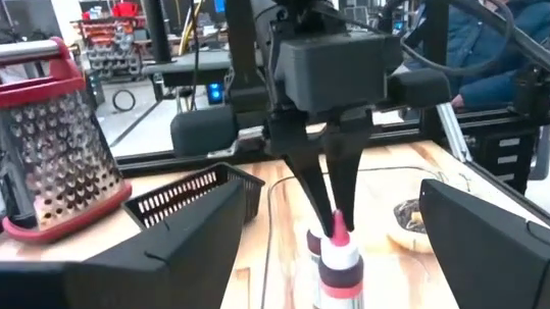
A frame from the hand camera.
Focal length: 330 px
For someone standing behind the camera and looking the same way, is the black basket at x=155, y=205 to their left or right?
(A) left
(B) right
(A) left
After turning this image 90 degrees to the right, is the black basket at x=155, y=205 in the top or bottom half?
(A) bottom
(B) top
(B) top
